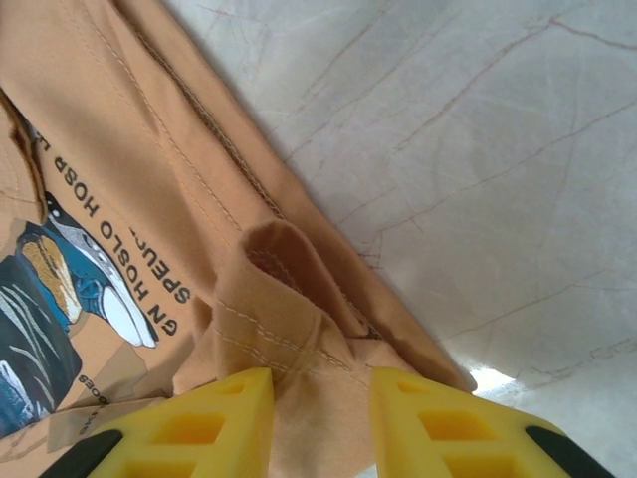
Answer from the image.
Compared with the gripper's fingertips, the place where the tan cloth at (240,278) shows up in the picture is higher.
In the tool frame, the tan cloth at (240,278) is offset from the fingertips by 0.8 inches to the left, 0.9 inches up and 0.5 inches forward.
